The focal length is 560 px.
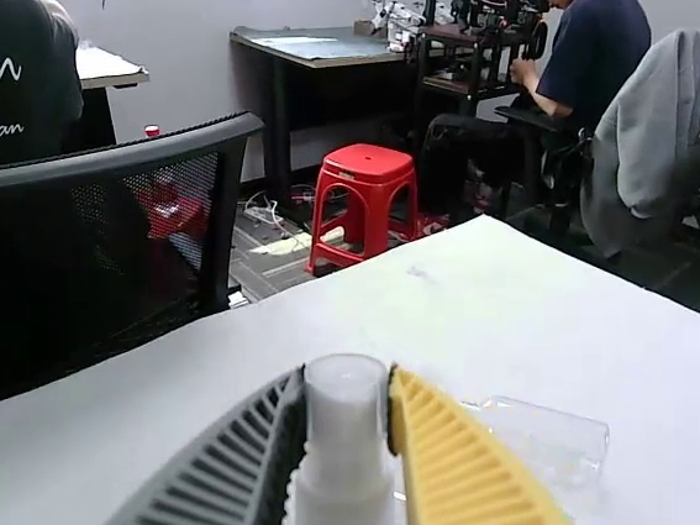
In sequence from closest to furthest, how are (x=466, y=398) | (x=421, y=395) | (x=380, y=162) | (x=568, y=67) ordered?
(x=421, y=395) → (x=466, y=398) → (x=568, y=67) → (x=380, y=162)

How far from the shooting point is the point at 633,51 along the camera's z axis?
156.0 centimetres

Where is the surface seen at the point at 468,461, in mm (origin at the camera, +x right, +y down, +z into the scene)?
(20, 33, 93)

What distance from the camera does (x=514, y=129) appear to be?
1.887m

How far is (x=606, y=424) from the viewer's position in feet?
1.510

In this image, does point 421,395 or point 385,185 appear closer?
point 421,395

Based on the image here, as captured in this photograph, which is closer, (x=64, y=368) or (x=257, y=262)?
(x=64, y=368)

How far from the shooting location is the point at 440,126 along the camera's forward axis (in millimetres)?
2022

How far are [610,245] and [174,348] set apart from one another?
1.641 metres

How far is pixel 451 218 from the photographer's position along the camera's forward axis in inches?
90.84

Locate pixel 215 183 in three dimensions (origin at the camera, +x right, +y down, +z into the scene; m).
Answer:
(-0.146, -0.086, 0.611)

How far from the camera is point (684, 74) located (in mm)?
1466

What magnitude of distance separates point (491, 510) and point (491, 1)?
2.124 m

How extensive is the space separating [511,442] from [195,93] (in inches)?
92.07

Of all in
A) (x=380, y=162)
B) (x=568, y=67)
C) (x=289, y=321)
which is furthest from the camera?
(x=380, y=162)

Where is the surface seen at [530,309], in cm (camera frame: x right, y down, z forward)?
(19.7, 5.1, 60.2)

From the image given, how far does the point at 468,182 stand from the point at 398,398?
221.2cm

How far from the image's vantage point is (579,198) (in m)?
1.869

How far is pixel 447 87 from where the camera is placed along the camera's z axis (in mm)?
2055

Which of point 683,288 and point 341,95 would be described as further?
point 341,95

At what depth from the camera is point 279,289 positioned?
1963 mm

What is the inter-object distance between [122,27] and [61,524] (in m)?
2.258

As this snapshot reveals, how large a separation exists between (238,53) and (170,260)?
209.0 centimetres
